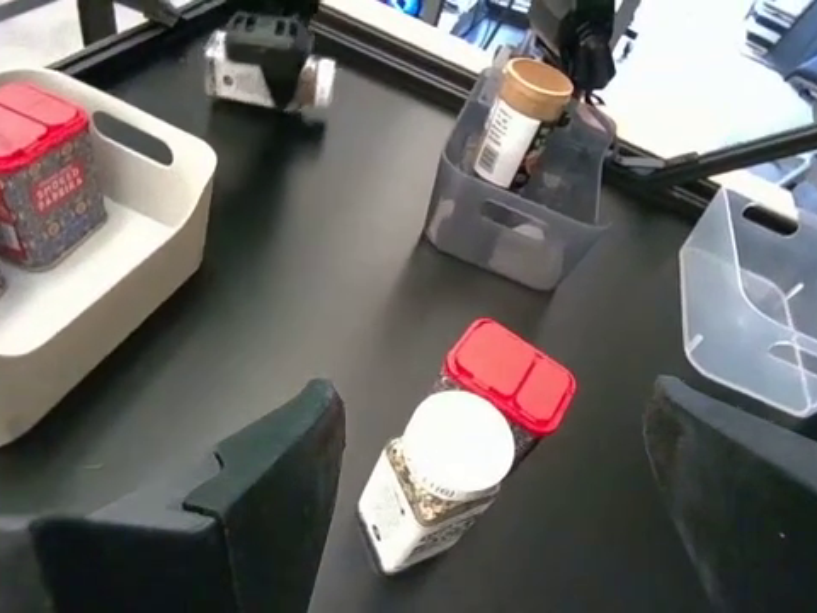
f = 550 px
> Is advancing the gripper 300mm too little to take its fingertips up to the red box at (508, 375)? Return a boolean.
false
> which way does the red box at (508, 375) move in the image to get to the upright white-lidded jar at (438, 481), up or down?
down
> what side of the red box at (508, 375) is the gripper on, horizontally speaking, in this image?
left
